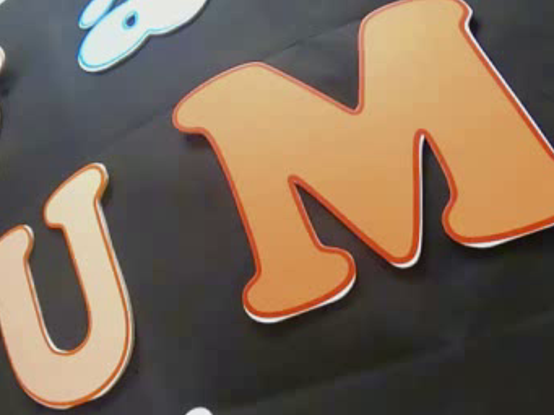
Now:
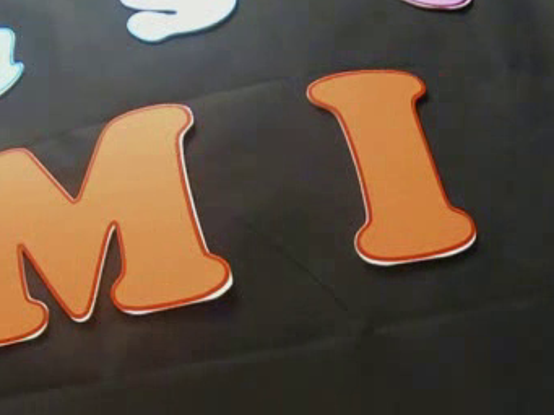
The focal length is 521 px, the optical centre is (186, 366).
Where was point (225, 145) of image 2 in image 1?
[519, 34]
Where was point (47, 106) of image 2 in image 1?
[263, 19]
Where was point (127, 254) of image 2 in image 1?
[452, 170]
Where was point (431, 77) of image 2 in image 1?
out of view
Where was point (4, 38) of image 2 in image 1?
out of view
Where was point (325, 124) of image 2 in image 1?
out of view
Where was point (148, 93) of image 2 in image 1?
out of view
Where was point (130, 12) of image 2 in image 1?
out of view
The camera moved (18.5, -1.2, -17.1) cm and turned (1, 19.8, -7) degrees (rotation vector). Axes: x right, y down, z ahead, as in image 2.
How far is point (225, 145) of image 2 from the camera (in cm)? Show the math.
In image 1: (519, 34)
Lens distortion: too large to triangulate
Depth by eye ~ 59.4 cm
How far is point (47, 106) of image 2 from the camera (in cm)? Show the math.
In image 1: (263, 19)
Lens distortion: too large to triangulate
Depth by eye ~ 67.3 cm
